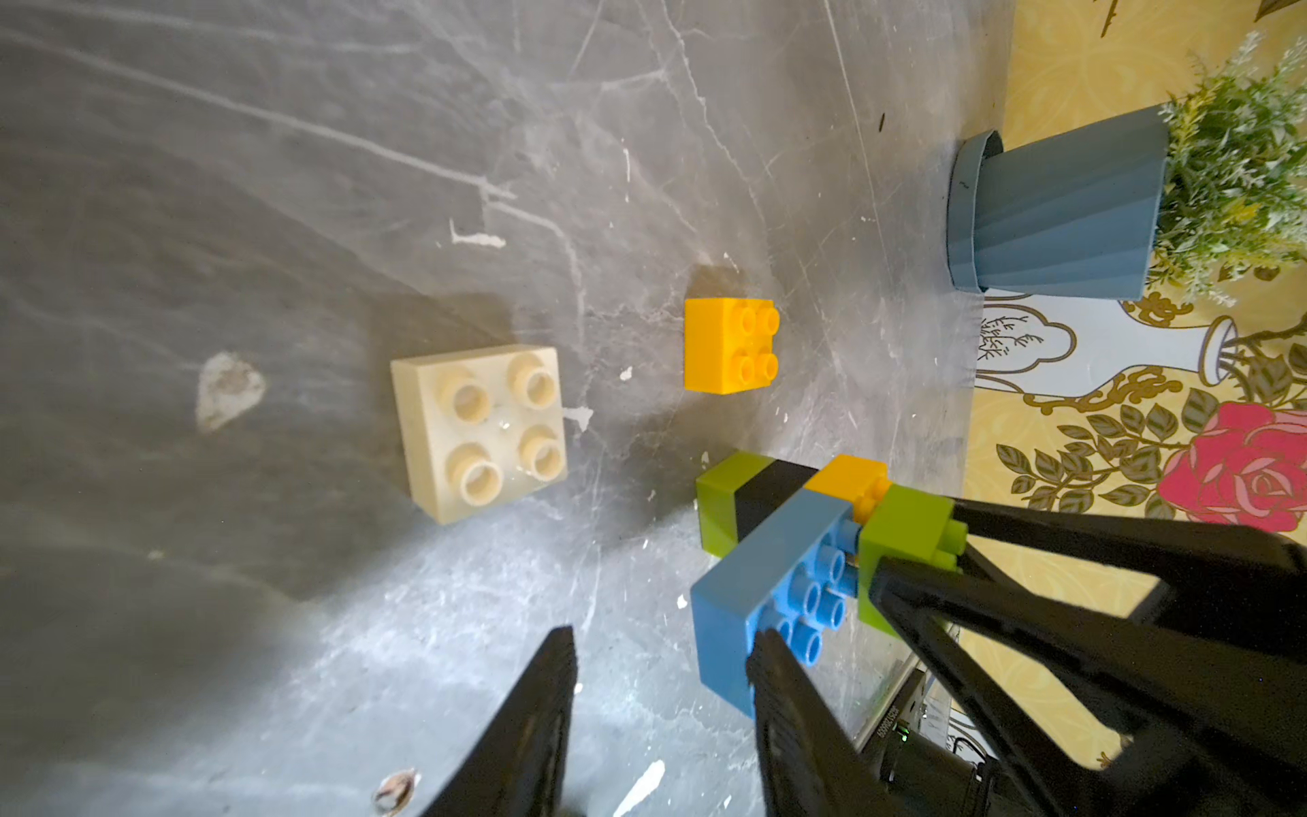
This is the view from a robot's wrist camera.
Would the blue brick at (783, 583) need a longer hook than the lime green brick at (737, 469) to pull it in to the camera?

No.

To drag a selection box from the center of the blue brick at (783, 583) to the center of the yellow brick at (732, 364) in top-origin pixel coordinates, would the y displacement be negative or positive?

Negative.

